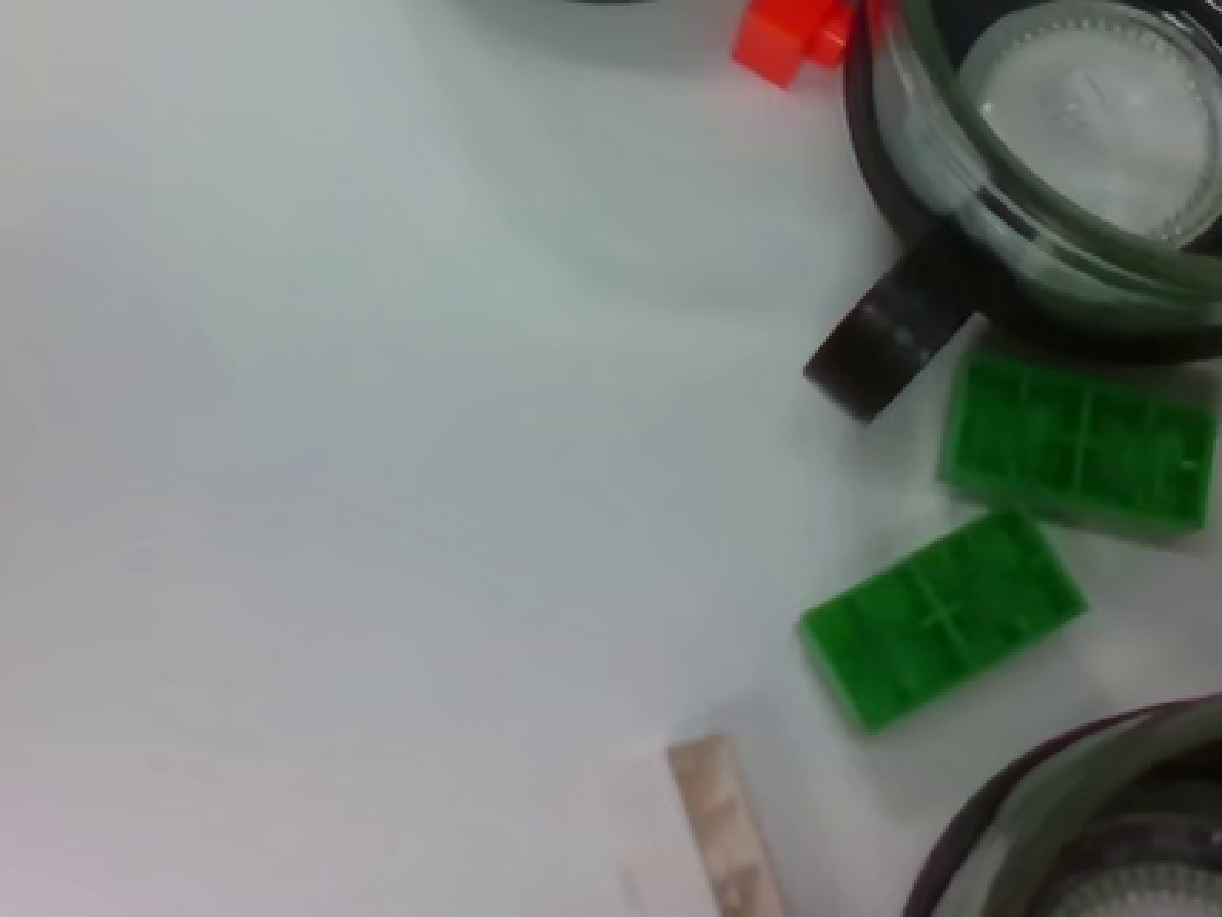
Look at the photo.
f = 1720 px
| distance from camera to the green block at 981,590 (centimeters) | 21.8 |
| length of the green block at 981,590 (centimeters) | 3.3 |
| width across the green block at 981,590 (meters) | 0.016 |
